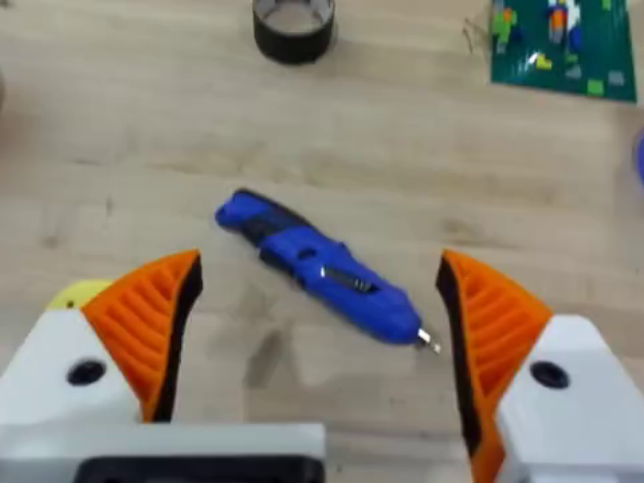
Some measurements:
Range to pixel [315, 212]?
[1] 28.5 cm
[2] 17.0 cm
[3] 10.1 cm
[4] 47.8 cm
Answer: [4]
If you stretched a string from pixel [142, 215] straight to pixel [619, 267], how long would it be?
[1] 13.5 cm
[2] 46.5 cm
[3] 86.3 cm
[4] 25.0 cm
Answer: [2]
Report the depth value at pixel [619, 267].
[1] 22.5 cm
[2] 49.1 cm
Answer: [2]
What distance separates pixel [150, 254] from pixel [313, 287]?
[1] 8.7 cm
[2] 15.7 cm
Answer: [2]
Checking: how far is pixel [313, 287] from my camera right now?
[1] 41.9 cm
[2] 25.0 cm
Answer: [1]
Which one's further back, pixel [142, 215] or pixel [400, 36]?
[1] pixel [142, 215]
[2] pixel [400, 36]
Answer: [2]
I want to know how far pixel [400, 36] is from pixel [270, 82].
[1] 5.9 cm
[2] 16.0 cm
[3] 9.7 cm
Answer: [2]
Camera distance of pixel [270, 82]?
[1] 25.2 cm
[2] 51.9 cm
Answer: [2]
